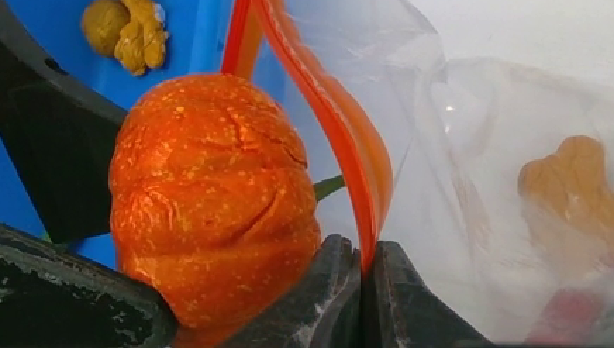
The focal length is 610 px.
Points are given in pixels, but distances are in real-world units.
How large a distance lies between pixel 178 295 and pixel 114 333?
1.7 cm

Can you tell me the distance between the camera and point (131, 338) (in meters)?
0.143

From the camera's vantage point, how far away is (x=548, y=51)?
1.291 feet

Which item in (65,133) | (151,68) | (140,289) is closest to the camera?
(140,289)

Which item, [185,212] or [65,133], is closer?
[185,212]

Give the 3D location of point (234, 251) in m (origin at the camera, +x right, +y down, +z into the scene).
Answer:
(-0.016, 0.018, 0.143)

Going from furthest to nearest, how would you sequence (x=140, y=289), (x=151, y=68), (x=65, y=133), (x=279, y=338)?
(x=151, y=68), (x=65, y=133), (x=140, y=289), (x=279, y=338)

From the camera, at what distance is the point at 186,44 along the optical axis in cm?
60.7

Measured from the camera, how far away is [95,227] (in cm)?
22.8

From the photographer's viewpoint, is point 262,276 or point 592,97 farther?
point 592,97

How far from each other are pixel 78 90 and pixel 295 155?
0.323ft

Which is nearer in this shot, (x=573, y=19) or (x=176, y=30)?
(x=573, y=19)

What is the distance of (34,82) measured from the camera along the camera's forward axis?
0.212 m

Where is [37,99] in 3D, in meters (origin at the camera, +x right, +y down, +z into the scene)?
(-0.089, -0.025, 0.213)

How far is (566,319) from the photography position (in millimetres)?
316

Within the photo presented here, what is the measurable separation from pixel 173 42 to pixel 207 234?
50.5 cm

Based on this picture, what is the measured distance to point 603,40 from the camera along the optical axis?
14.77 inches

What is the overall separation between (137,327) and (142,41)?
0.514m

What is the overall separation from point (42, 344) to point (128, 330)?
2.1cm

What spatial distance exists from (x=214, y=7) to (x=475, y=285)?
9.57 inches

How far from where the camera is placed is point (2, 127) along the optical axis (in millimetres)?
219

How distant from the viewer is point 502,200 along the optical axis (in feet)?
1.212

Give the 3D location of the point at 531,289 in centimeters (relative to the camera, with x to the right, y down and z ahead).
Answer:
(12.8, 6.6, 33.3)
